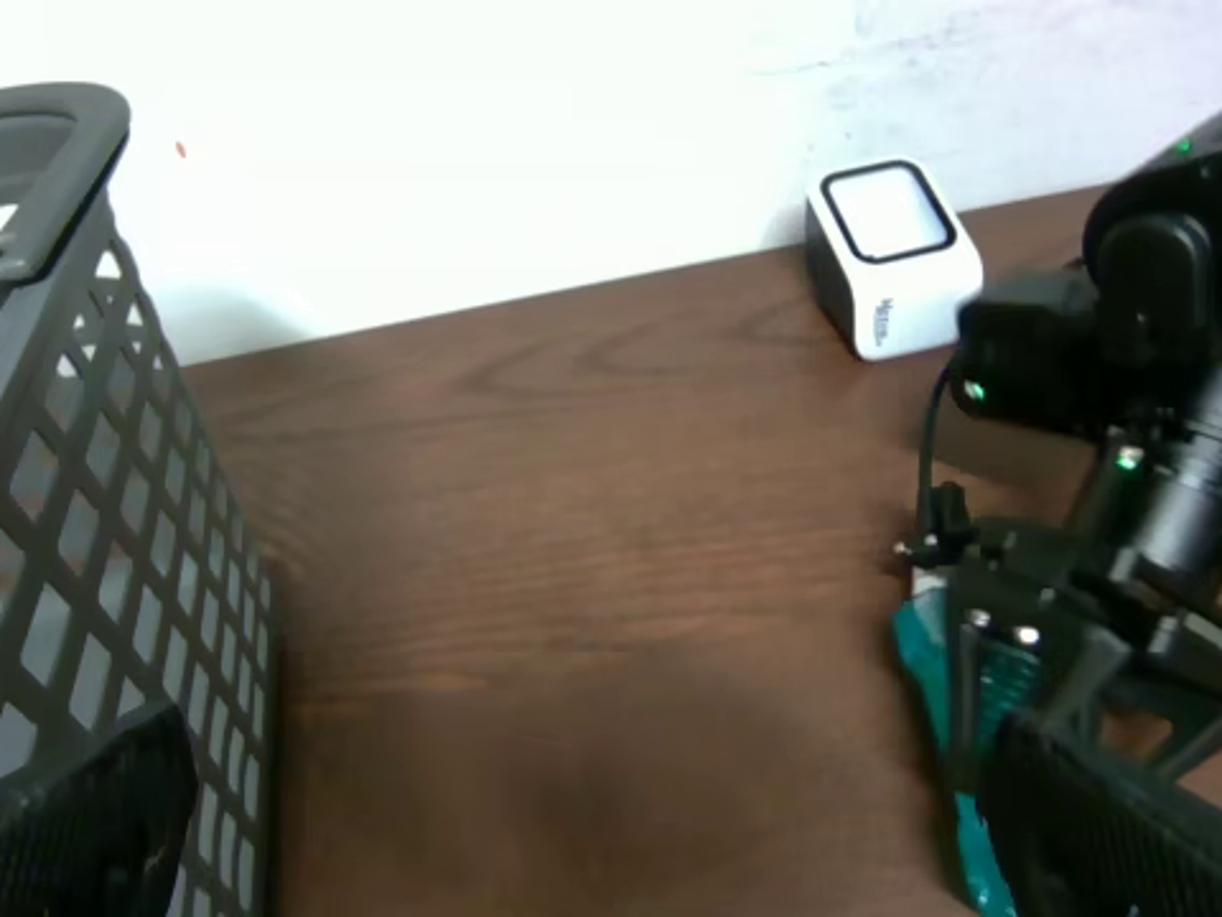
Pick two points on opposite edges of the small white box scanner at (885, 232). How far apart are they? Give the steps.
Real span ≈ 13.3 cm
Edges: (869, 166), (916, 351)
Span in pixels = √((916 − 869)² + (351 − 166)²) = 191 px
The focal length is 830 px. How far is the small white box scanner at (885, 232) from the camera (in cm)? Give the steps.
Depth = focal length × real span / span in pixels = 830 × 13.3 / 191 = 57.8 cm
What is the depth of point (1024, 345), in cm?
35.8
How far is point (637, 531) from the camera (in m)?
0.48
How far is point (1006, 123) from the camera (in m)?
0.63
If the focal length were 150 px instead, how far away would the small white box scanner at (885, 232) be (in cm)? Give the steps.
Depth = focal length × real span / span in pixels = 150 × 13.3 / 191 = 10.4 cm
